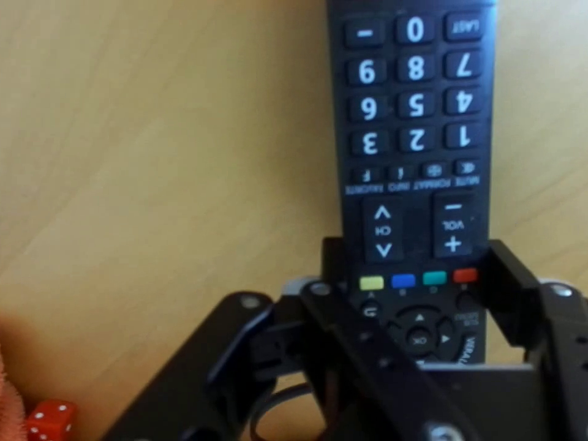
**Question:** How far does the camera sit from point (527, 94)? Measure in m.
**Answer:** I'd estimate 0.161 m.

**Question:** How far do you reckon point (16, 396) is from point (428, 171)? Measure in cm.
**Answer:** They're about 21.6 cm apart.

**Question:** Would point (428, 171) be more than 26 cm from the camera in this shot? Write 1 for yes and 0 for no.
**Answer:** 0

